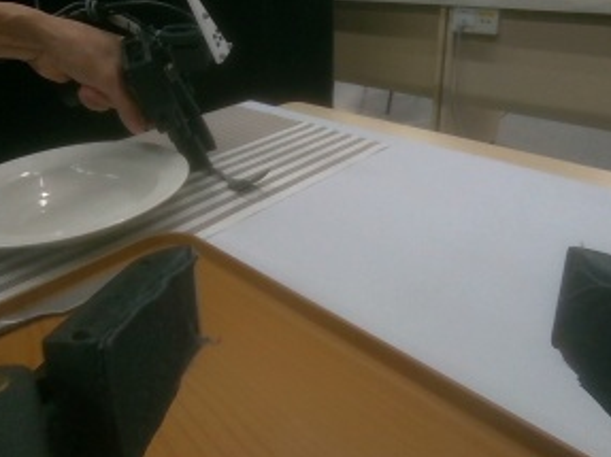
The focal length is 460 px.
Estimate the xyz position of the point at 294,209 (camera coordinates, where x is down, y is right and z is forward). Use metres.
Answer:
(-0.018, -0.009, 0.433)

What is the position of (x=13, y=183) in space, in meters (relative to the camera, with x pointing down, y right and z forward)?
(-0.043, -0.280, 0.462)

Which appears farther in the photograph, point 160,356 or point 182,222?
point 182,222

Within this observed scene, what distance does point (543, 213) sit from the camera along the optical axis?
0.400m

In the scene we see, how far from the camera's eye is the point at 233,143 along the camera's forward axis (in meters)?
0.595

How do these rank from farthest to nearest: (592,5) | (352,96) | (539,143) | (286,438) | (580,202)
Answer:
(352,96) → (539,143) → (592,5) → (580,202) → (286,438)

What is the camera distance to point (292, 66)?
1105 millimetres

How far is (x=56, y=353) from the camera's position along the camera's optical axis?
2.46 inches

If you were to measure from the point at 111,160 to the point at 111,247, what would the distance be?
144 mm

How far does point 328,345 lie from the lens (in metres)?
0.274

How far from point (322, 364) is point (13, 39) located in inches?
15.46

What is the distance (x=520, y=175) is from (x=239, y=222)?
0.957 feet

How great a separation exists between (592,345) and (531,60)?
142.1cm

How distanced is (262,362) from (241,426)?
43mm

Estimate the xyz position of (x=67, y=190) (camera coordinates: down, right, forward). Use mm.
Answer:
(-38, -236, 474)

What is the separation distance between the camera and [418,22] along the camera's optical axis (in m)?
1.450

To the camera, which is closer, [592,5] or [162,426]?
[162,426]

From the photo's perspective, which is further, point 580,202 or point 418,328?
point 580,202

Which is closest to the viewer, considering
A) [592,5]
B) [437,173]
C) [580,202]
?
[580,202]

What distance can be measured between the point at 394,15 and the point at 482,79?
358 millimetres

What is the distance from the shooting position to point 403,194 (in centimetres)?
44.7

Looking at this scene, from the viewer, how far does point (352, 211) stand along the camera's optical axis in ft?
1.392

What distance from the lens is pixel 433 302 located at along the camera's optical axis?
0.306 meters
